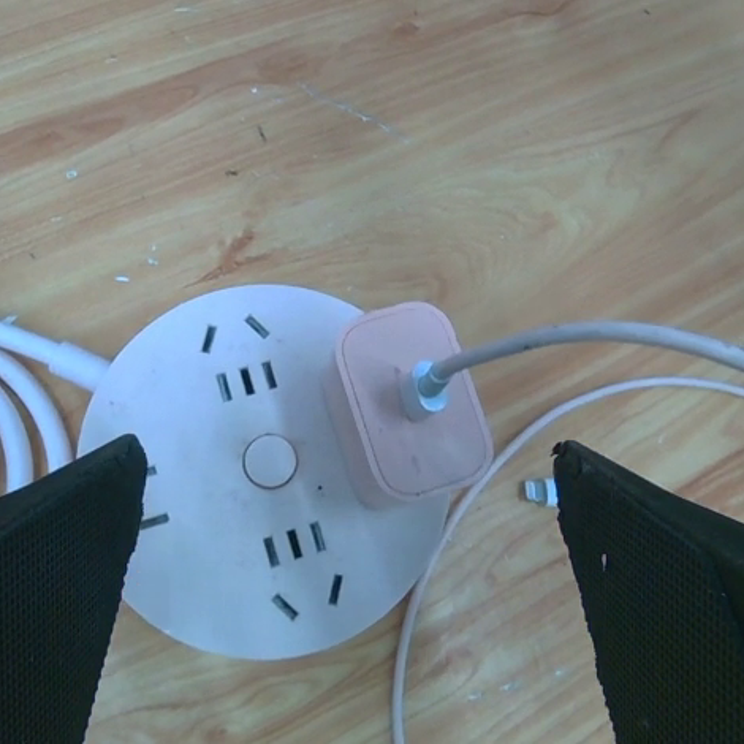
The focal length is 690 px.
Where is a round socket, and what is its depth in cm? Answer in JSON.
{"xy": [258, 461], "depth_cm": 18.1}
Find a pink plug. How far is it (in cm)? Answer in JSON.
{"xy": [409, 402], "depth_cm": 13.9}
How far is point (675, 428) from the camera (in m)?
0.233
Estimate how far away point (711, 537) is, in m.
0.093
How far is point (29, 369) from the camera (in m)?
0.206
